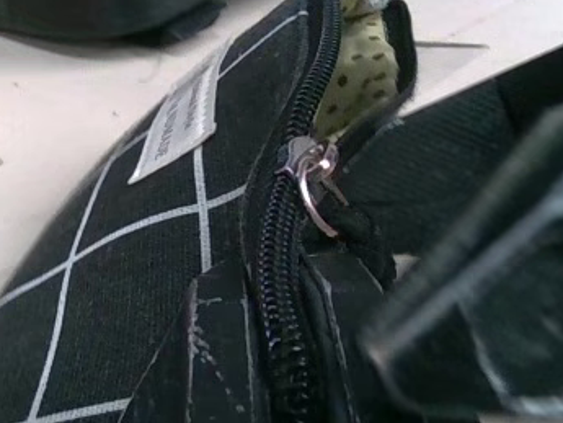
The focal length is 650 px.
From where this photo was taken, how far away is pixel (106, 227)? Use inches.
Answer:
6 inches
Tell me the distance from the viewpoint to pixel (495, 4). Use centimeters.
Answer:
52 centimeters
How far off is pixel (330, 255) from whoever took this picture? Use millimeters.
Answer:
83 millimeters
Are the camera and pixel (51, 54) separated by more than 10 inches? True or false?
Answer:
true
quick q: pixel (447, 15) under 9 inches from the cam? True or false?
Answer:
false
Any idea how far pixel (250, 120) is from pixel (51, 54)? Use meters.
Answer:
0.30 meters
